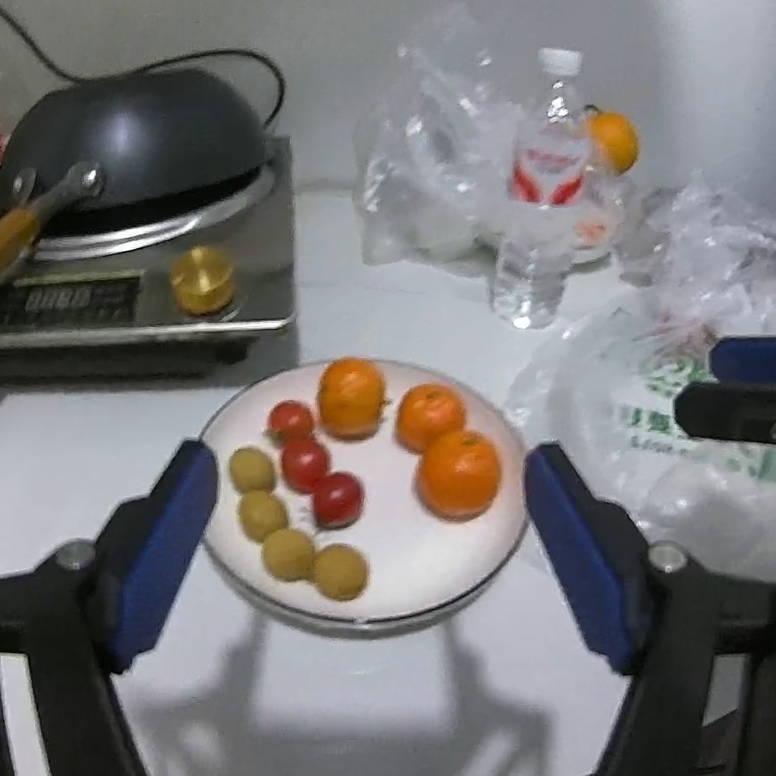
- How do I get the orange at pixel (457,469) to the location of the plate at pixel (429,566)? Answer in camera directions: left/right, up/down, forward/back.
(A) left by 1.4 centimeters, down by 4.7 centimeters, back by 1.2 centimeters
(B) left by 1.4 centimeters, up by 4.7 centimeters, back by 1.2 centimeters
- (A) left by 1.4 centimeters, down by 4.7 centimeters, back by 1.2 centimeters
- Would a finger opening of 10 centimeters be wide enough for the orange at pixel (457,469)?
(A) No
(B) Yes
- (B) Yes
